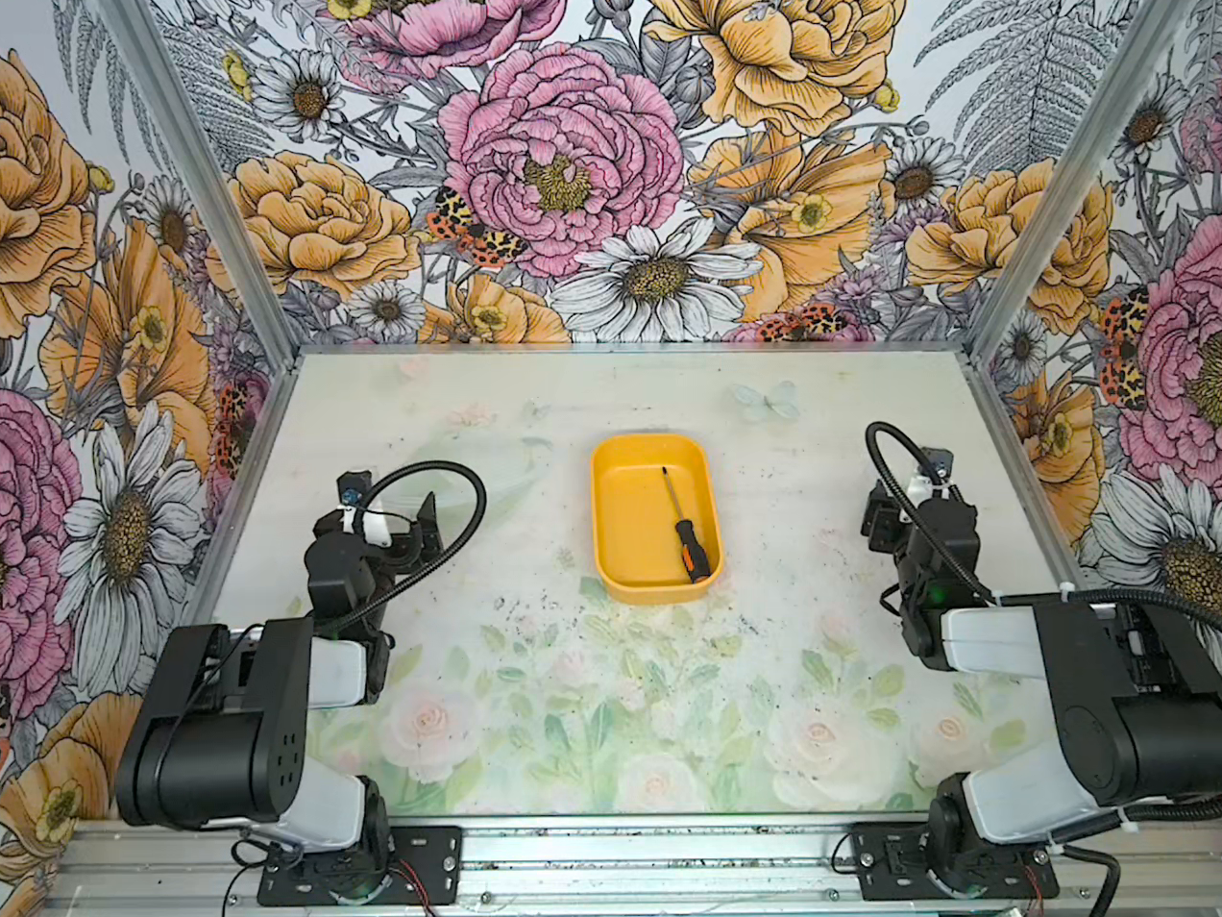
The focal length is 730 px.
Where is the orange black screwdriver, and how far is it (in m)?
(697, 569), 0.945 m
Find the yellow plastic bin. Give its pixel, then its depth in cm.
(637, 550), 98.4 cm
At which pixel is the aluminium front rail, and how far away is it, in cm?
(506, 866), 76.6 cm
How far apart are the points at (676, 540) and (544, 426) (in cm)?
28.9
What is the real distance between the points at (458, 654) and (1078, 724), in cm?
65.6
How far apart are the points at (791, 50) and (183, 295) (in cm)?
85.7
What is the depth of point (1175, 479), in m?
0.860
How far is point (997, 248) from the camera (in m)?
1.136
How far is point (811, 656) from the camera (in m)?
0.899
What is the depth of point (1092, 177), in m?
0.991
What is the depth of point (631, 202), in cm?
106.7
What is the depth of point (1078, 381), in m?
1.039
